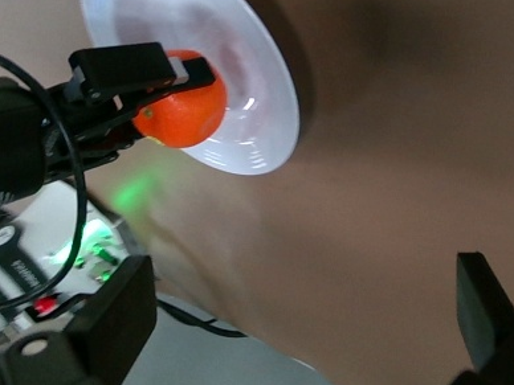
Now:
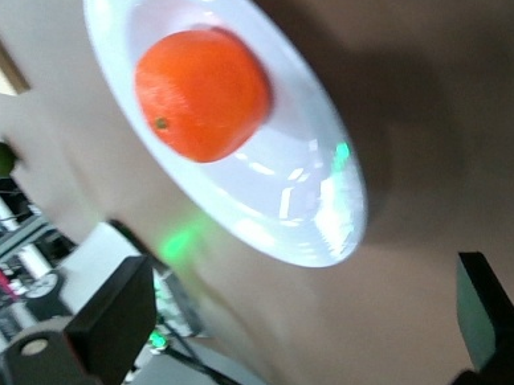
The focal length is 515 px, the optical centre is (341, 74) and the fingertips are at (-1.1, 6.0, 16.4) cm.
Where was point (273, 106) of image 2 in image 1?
[233, 56]
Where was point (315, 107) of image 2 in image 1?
[268, 51]
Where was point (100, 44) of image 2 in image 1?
[89, 13]
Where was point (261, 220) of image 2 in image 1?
[219, 144]
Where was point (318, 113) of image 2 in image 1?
[269, 55]
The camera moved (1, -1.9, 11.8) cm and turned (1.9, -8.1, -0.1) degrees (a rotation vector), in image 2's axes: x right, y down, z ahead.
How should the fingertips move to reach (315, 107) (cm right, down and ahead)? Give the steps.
In image 1: (268, 51)
Lens distortion: small
With the camera's turn undone = (268, 51) rotated by (-1.9, 8.1, 0.1) degrees = (341, 68)
Disparity in y = 68 - 107 = -39 px
Pixels from centre = 68 - 74 = -6 px
Depth = (focal length × move down - pixels from centre × move ahead) / disparity = (515 × (-1.9) - (-6) × 11.8) / (-39) = (-978.5 - (-70.8)) / (-39) = -907.7 / (-39) = 23.3 cm
Right of the camera = (x - centre x) × depth / focal length = (315 - 341) × 23.3 / 515 = -1.2 cm
Down from the camera = (y - centre y) × depth / focal length = (107 - 74) × 23.3 / 515 = 1.5 cm
From the fingertips = (right, down, depth) - fingertips = (-1.2, 1.5, 23.3) - (-1.1, 6.0, 16.4) = (-0.1, -4.5, 6.9) cm
Is that point where the fingertips would close? no
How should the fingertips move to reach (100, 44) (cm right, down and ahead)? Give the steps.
In image 1: (89, 13)
Lens distortion: small
With the camera's turn undone = (89, 13) rotated by (-1.9, 8.1, 0.1) degrees = (175, 33)
Disparity in x = 175 - 100 = 75 px
Pixels from centre = 175 - 341 = -166 px
Depth = (focal length × move right - pixels from centre × move ahead) / disparity = (515 × 1 - (-166) × 11.8) / 75 = (515 - (-1958.8)) / 75 = 2473.8 / 75 = 33.0 cm
Right of the camera = (x - centre x) × depth / focal length = (100 - 341) × 33.0 / 515 = -15.4 cm
Down from the camera = (y - centre y) × depth / focal length = (44 - 74) × 33.0 / 515 = -1.9 cm
From the fingertips = (right, down, depth) - fingertips = (-15.4, -1.9, 33.0) - (-1.1, 6.0, 16.4) = (-14.3, -7.9, 16.6) cm
Is that point where the fingertips would close? no
